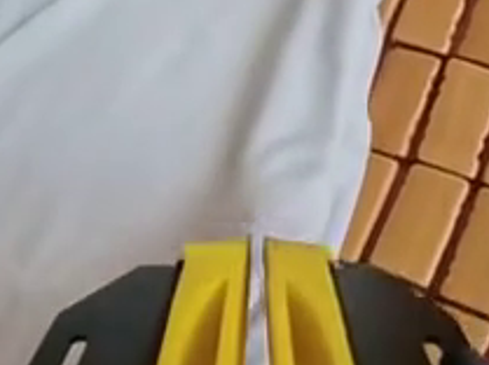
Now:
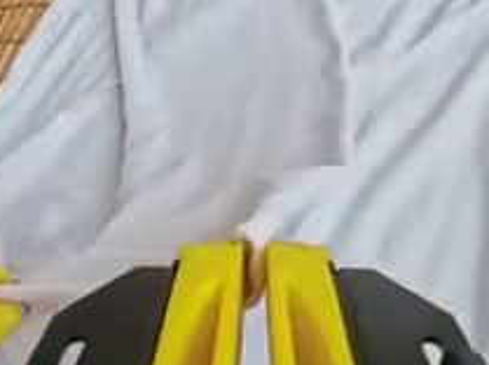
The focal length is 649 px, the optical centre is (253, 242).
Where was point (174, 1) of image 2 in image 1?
out of view
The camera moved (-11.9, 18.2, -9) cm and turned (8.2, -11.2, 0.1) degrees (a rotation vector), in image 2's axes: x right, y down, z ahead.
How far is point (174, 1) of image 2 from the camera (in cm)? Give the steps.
Match in image 1: out of view, so can't triangulate
Depth: about 41.8 cm
